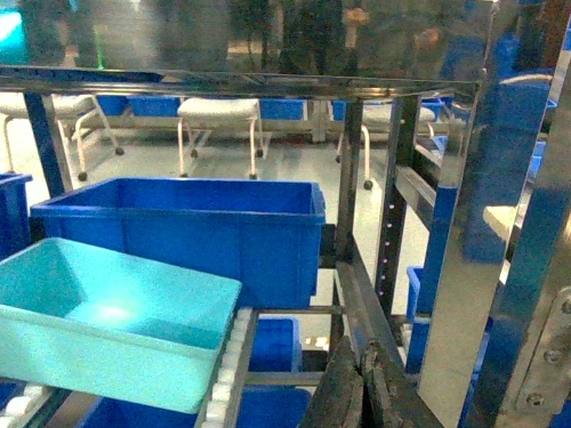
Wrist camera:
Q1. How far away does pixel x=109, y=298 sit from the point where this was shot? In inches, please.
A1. 31 in

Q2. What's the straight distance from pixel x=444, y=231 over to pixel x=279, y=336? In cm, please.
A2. 98 cm

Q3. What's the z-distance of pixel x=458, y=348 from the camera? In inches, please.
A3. 12 in

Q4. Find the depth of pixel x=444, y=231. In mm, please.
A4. 280 mm

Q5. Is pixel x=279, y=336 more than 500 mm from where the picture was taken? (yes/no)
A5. yes

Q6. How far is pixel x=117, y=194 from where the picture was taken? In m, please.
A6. 1.10 m

